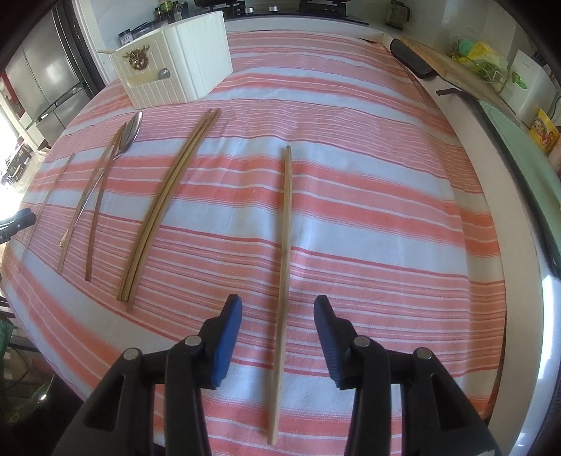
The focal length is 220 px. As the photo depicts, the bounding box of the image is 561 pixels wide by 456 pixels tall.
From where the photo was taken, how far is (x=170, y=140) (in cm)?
20.7

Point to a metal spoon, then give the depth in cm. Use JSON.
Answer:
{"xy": [129, 133], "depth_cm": 20.3}

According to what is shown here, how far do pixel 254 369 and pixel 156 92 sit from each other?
1.171 ft

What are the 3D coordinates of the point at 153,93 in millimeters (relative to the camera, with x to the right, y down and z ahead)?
(-183, -222, 223)

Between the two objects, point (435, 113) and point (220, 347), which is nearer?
point (220, 347)

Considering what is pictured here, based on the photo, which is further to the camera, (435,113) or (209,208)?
(435,113)

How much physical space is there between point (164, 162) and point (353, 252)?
0.199 meters

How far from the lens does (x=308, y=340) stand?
125mm

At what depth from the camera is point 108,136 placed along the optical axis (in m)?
0.233

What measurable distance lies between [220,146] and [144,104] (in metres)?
0.208

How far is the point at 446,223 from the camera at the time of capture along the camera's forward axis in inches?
5.97

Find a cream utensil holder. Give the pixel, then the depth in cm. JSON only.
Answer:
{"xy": [175, 70], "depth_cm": 18.6}

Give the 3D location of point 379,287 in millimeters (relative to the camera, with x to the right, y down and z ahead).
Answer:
(72, 31, 136)

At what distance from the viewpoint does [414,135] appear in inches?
7.74

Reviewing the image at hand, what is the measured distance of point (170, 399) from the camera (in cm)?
4.6

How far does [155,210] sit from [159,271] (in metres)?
0.057

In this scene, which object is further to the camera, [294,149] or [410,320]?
[294,149]

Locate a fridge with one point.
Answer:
(45,76)

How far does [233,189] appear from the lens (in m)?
0.173

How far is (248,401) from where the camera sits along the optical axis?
0.354ft
